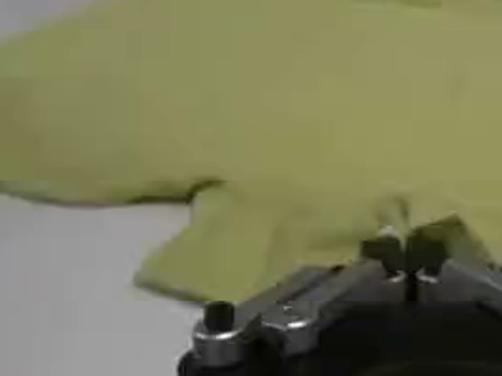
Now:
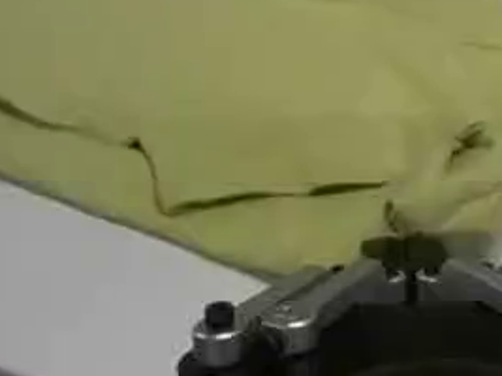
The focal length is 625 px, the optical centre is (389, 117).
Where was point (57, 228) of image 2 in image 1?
[114, 356]
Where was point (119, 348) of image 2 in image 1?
out of view
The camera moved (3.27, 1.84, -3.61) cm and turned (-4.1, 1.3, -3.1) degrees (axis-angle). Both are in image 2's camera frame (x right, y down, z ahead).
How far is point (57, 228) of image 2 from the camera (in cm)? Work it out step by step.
In image 1: (114, 356)
Lens distortion: small
Without the rotation = (114, 356) rotated by (4.1, -1.3, 3.1) degrees = (92, 293)
Shift in y = 293 - 228 = 65 px
Pixels from centre = 293 - 117 = 176 px
Depth = (focal length × move down - pixels from centre × move ahead) / shift = (625 × 1.84 - 176 × (-3.61)) / 65 = (1150 - (-635.36)) / 65 = 1785.36 / 65 = 27.5 cm
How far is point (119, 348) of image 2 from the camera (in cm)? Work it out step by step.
In image 1: out of view, so can't triangulate
Depth by eye ≈ 22.0 cm
